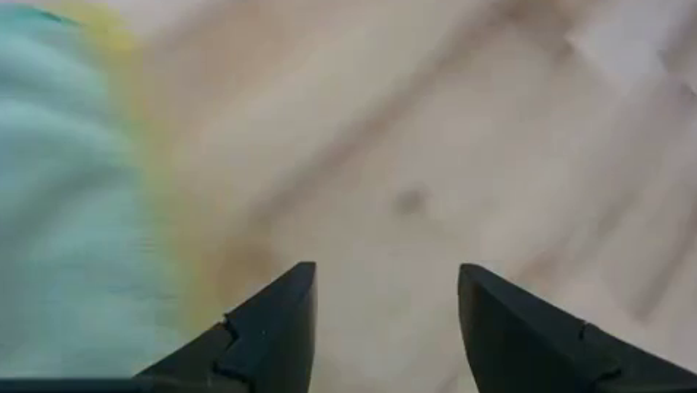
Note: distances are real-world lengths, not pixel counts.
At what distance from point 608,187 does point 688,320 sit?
0.258 feet

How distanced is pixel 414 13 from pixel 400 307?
0.546 ft

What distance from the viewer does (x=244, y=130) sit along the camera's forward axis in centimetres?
22.8

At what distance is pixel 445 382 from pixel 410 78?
0.155 meters

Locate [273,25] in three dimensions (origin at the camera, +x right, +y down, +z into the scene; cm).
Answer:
(-4.0, -9.1, 25.1)

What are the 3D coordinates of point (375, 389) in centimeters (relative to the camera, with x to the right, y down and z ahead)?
(1.1, 8.3, 20.3)

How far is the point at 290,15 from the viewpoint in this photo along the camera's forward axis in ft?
0.836

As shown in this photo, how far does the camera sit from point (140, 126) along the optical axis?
0.717ft

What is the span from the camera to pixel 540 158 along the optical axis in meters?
0.258

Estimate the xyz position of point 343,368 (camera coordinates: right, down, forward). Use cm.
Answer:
(-0.2, 7.4, 20.3)

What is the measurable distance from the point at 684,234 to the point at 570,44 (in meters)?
0.128

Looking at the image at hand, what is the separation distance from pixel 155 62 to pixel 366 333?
0.539 ft

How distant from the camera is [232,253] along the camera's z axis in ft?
0.684

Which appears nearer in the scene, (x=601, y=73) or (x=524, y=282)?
(x=524, y=282)

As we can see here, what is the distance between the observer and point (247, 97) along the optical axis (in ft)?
0.769

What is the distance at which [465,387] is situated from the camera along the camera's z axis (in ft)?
0.691

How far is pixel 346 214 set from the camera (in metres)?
0.225

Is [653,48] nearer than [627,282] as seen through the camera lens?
No

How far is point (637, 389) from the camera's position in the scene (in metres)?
0.054

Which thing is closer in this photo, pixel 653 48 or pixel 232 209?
pixel 232 209

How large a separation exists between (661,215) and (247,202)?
0.740 ft
